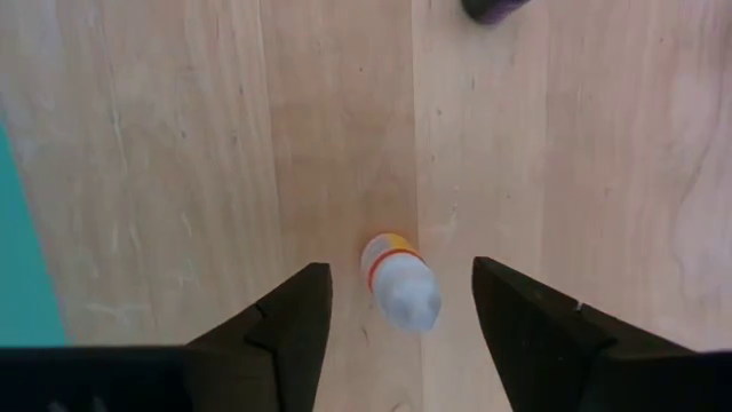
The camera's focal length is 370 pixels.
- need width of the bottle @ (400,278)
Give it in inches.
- Approximately 0.7 inches
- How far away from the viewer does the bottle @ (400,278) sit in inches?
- Approximately 4.1 inches
